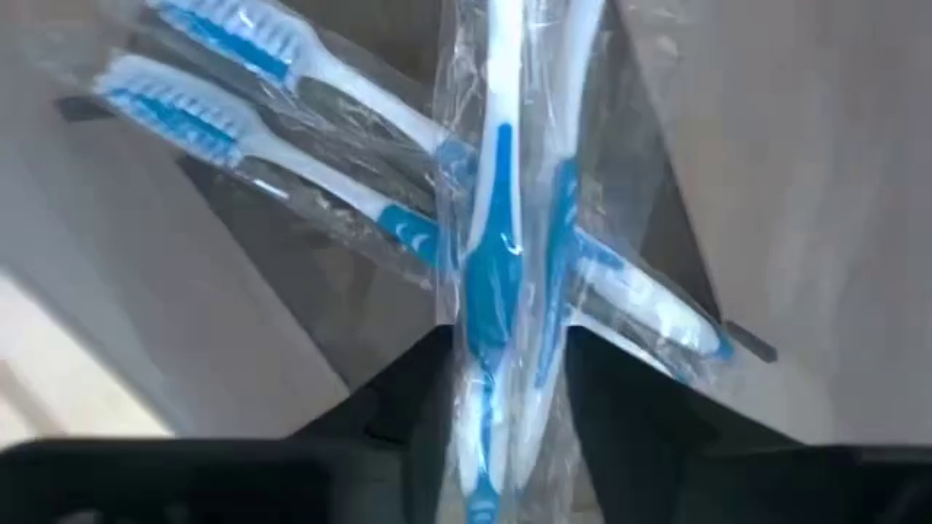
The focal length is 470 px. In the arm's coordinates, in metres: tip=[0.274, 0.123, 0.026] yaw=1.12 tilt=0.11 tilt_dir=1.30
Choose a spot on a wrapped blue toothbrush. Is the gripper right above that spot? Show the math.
Wrapped blue toothbrush: pixel (488, 342)
Going straight down, the gripper lands at: (512, 343)
Offset right in the picture ≈ -0.006 m
Offset up in the picture ≈ 0.004 m
Picture right, in the arm's axes = (cos(yaw), sin(yaw)) = (cos(1.12), sin(1.12)) = (0.436, 0.900)
Picture up, in the arm's axes = (-sin(yaw), cos(yaw)) = (-0.900, 0.436)
Move = offset right * picture right + offset up * picture up = -0.006 * (0.436, 0.900) + 0.004 * (-0.900, 0.436) = (-0.006, -0.004) m
Target = tip + move = (0.274, 0.123) + (-0.006, -0.004) = (0.268, 0.119) m
Length of the move = sqrt((-0.006)^2 + (-0.004)^2) = 0.007 m
Lined up (within 0.02 m)? 0.007 < 0.02, so yes
